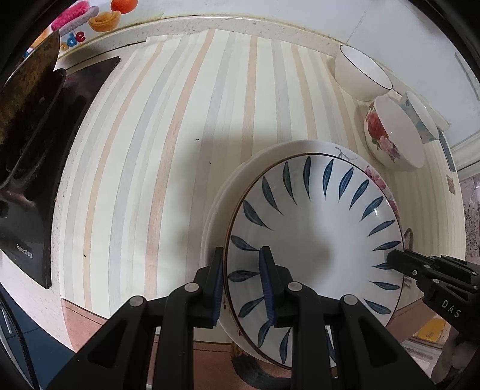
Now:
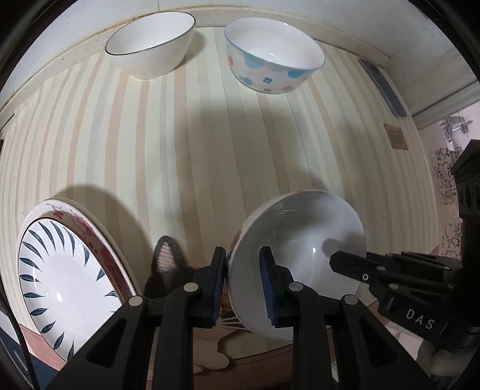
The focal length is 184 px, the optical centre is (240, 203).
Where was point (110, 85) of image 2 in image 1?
[324, 82]
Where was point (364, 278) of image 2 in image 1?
on the gripper
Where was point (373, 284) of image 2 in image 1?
on the gripper
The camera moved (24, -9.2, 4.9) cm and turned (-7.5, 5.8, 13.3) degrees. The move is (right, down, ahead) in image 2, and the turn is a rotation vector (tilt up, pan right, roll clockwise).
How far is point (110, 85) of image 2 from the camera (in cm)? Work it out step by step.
Same point in image 1: (324, 82)
Lens distortion: too large to triangulate
Depth ≈ 16.3 cm
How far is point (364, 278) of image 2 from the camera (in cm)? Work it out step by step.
Same point in image 1: it moves with the camera, so can't triangulate
Depth ≈ 10.2 cm
